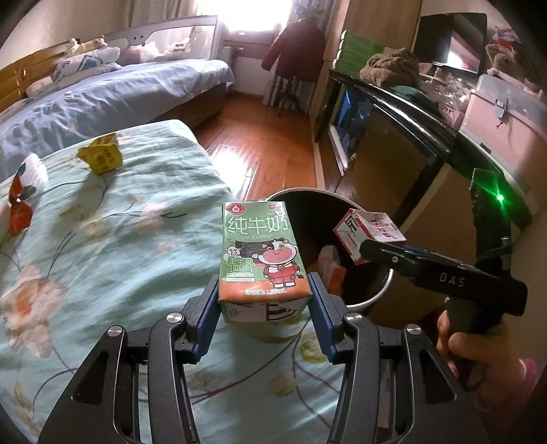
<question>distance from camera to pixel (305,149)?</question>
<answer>1.474 m</answer>
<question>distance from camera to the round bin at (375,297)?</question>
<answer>0.204 m</answer>
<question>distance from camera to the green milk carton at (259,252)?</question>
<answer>0.119 m</answer>
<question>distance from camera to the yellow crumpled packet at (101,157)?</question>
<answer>0.198 m</answer>
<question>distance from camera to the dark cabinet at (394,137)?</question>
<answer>0.383 m</answer>
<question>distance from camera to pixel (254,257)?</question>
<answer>0.116 m</answer>
